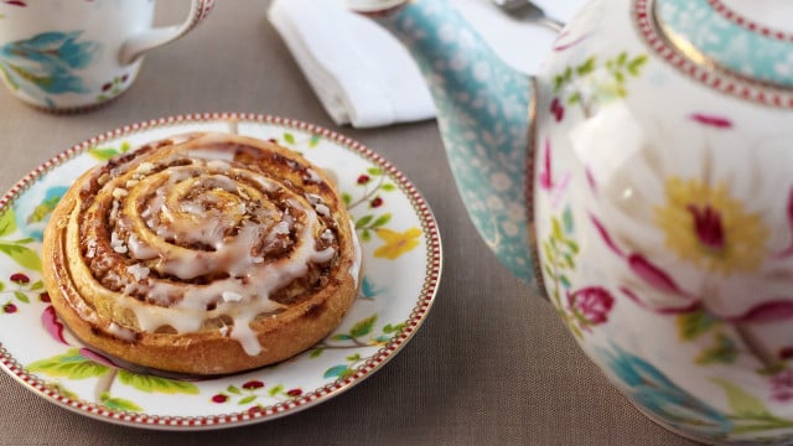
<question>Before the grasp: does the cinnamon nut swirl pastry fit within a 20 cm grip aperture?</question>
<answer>yes</answer>
